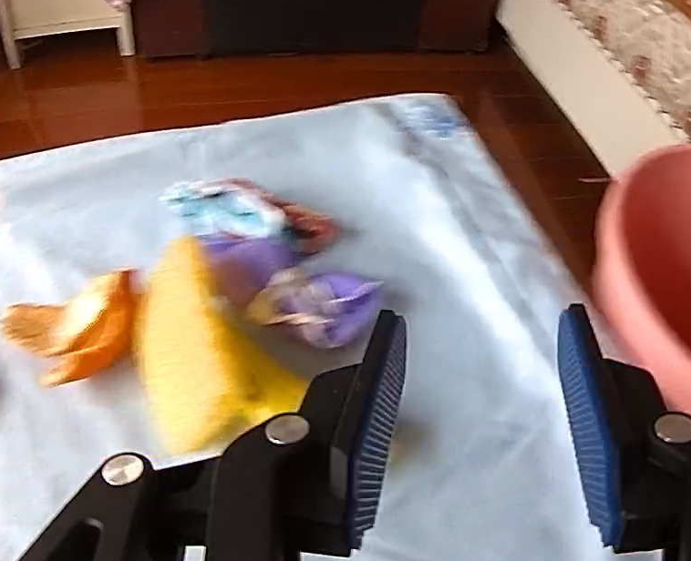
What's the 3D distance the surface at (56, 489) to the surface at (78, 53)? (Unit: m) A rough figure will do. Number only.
1.46
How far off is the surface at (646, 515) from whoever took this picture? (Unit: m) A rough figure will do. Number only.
0.06
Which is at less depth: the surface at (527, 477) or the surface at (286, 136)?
surface at (527, 477)
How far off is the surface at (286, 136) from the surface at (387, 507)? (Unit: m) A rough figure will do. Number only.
0.22
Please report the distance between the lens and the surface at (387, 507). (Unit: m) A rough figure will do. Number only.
0.22
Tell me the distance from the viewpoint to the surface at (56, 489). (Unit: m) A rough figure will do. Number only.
0.21
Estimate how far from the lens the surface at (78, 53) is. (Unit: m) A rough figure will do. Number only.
1.34
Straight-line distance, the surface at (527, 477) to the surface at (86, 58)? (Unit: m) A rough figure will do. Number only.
1.50
